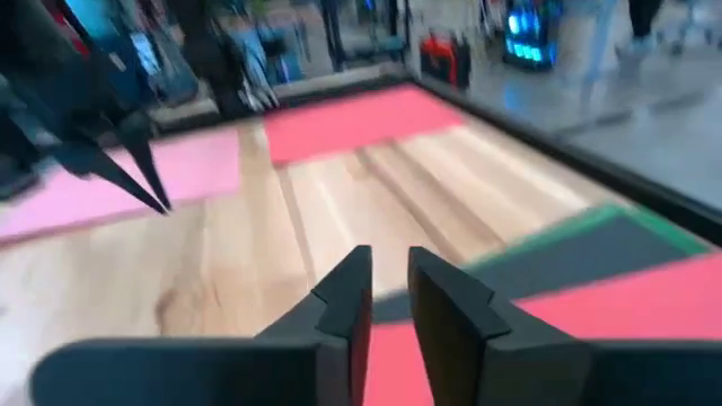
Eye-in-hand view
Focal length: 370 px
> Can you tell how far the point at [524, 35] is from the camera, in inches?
approximately 131.4 in
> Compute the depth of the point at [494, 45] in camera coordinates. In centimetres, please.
approximately 381.2 cm
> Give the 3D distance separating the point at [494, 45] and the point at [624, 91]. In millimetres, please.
approximately 1481 mm
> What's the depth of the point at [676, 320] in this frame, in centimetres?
approximately 24.3 cm
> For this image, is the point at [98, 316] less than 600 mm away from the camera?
yes
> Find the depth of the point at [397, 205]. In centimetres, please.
approximately 39.3 cm
